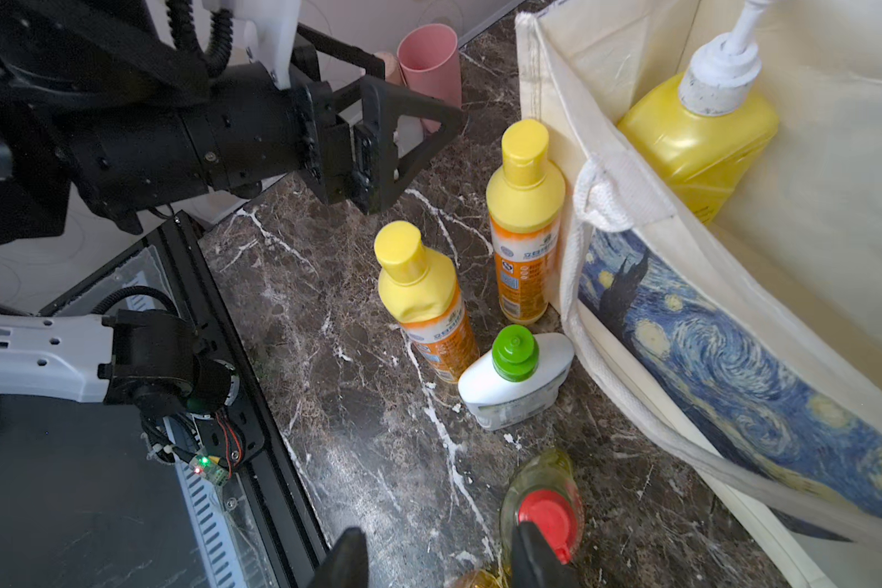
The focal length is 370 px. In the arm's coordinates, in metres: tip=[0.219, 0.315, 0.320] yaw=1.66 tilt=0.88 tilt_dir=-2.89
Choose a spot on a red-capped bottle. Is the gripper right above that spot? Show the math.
Red-capped bottle: at (544, 512)
Spot straight below the gripper: (497, 513)
Offset right in the image ≈ 0.033 m
Offset up in the image ≈ 0.005 m
Image right, in the arm's axes = (cos(yaw), sin(yaw)) = (cos(1.66), sin(1.66)) = (-0.089, 0.996)
Image up, in the arm's axes = (-sin(yaw), cos(yaw)) = (-0.996, -0.089)
Move = offset right × image right + offset up × image up = 0.033 × (-0.089, 0.996) + 0.005 × (-0.996, -0.089) = (-0.008, 0.032) m
Target = tip + move = (0.219, 0.315) + (-0.008, 0.032) = (0.211, 0.347) m
Length of the move = √((-0.008)² + 0.032²) = 0.033 m
Lined up (within 0.02 m)? 0.033 ≥ 0.02, so no
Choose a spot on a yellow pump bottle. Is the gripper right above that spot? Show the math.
Yellow pump bottle: at (697, 132)
Spot straight below the gripper: (497, 513)
Offset right in the image ≈ 0.139 m
Offset up in the image ≈ 0.199 m
Image right, in the arm's axes = (cos(yaw), sin(yaw)) = (cos(1.66), sin(1.66)) = (-0.089, 0.996)
Image up, in the arm's axes = (-sin(yaw), cos(yaw)) = (-0.996, -0.089)
Move = offset right × image right + offset up × image up = 0.139 × (-0.089, 0.996) + 0.199 × (-0.996, -0.089) = (-0.211, 0.121) m
Target = tip + move = (0.219, 0.315) + (-0.211, 0.121) = (0.008, 0.436) m
Length of the move = √((-0.211)² + 0.121²) = 0.243 m
Lined up (within 0.02 m)? 0.243 ≥ 0.02, so no
